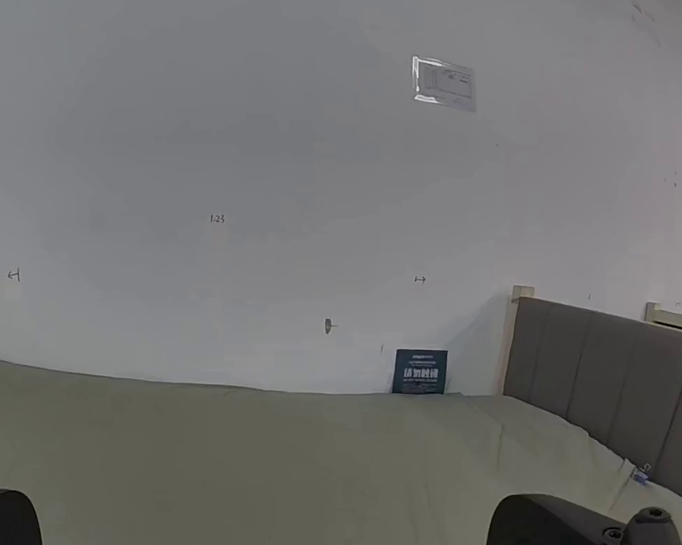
Range to point (481, 67) in inches? Roughly is fine. Format: JSON

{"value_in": 49}

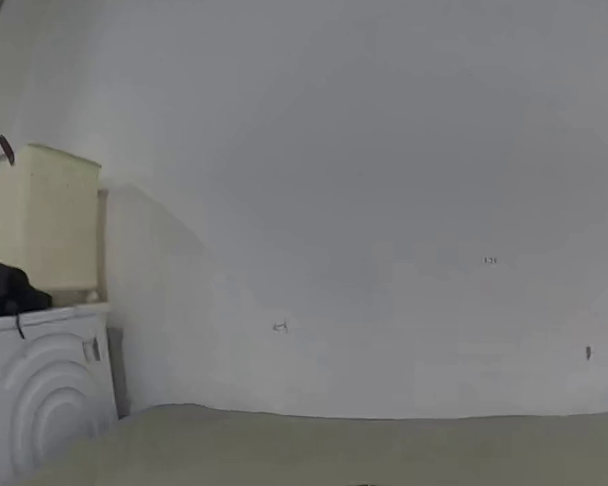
Range to point (402, 146) in inches? Roughly is fine. Format: JSON

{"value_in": 46}

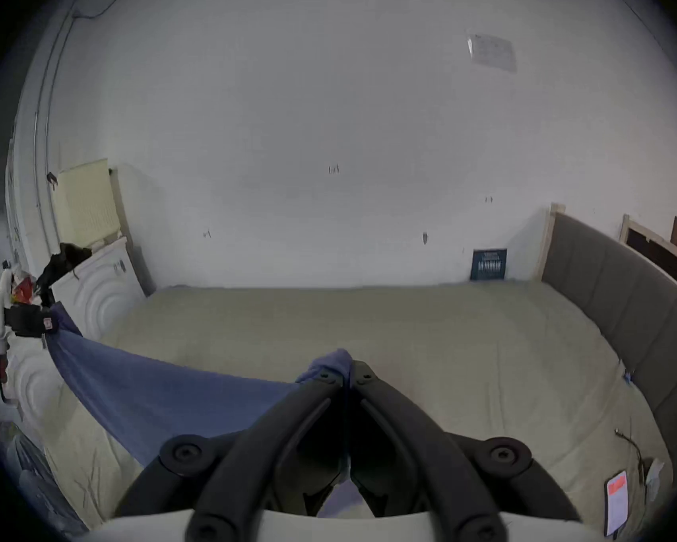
Range to point (387, 267) in inches? Roughly is fine. Format: JSON

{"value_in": 36}

